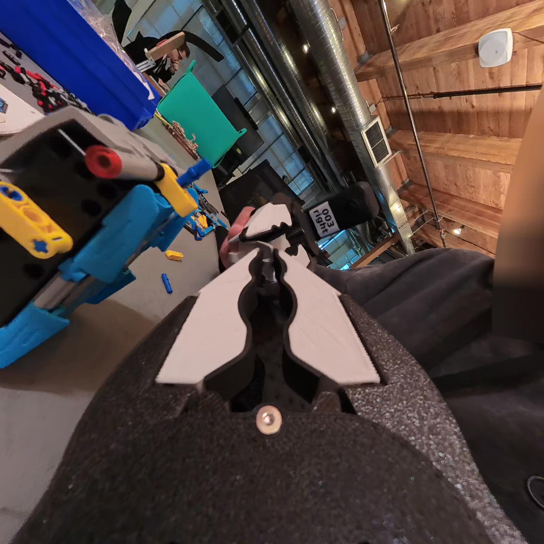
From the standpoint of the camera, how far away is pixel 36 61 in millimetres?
354

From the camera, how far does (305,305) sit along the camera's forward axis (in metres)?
0.090

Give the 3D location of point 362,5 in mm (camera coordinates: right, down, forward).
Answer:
(1188, -3493, 2995)

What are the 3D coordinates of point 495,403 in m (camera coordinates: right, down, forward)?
(0.223, 0.131, 0.227)

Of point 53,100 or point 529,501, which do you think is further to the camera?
point 53,100

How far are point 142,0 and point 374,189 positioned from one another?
6149 mm

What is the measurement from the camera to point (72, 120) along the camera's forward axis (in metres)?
0.066

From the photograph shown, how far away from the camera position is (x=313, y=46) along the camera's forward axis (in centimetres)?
306.9

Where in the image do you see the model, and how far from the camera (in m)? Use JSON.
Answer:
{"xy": [97, 229], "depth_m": 0.080}

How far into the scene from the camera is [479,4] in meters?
2.106

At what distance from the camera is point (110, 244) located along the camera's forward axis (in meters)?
0.079

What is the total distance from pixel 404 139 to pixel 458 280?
4.574 metres

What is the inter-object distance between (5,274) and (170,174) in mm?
67

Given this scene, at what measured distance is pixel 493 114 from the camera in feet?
8.761

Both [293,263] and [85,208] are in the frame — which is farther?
[293,263]

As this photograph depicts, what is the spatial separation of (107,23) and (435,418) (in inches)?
27.08

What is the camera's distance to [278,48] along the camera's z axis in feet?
13.920
